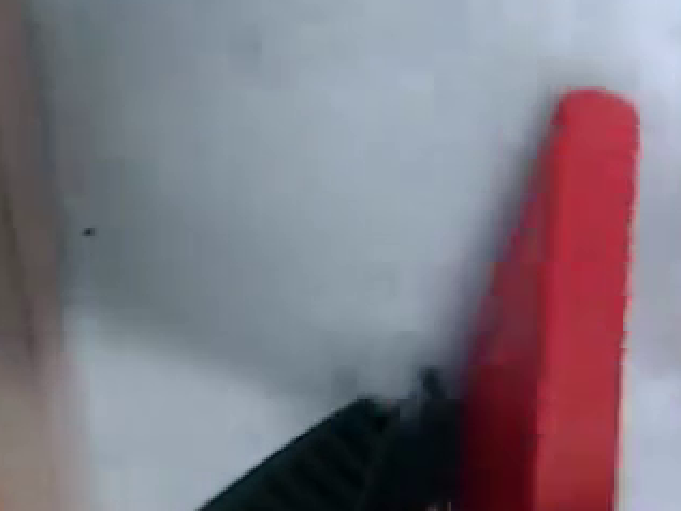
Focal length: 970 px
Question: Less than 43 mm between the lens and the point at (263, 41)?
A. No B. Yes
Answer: A.

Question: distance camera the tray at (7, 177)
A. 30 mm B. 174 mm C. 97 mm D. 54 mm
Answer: C.

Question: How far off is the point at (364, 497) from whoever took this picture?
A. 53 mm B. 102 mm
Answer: B.

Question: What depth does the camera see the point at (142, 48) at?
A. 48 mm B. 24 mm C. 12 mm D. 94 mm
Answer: D.

